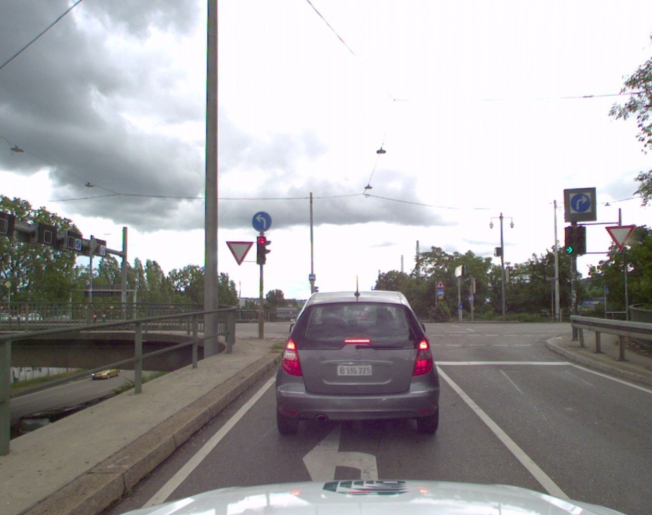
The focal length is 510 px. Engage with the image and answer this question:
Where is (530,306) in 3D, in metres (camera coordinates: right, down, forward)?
(23.31, 5.47, 55.45)

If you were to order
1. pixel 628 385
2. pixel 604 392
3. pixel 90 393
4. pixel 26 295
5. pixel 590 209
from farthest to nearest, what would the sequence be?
1. pixel 26 295
2. pixel 90 393
3. pixel 590 209
4. pixel 628 385
5. pixel 604 392

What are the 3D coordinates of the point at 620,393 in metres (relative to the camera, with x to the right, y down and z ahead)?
(4.48, 2.03, 7.25)

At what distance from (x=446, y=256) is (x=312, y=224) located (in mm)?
32041

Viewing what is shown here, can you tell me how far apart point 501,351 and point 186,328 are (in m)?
12.3

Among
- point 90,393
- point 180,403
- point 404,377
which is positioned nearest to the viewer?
point 404,377

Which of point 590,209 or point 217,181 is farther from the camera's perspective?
point 590,209

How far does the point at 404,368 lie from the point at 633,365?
21.5 feet

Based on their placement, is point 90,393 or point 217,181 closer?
point 217,181

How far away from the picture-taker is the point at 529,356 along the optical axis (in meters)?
11.9

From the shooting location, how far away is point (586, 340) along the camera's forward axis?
14298mm

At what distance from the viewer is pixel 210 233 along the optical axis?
39.5 feet

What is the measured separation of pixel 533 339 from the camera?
16.9 m

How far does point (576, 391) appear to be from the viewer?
24.4ft

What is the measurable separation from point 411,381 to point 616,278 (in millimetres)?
45479

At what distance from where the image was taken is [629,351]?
37.1 feet

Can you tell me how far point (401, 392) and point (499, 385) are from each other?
3.66 meters

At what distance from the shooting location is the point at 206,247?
1200 centimetres

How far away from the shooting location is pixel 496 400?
22.5 ft

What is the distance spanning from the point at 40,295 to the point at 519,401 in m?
88.4

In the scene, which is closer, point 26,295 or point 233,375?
point 233,375

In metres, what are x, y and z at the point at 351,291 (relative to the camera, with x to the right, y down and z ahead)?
(0.31, 0.40, 5.77)

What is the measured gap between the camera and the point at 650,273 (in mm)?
15271
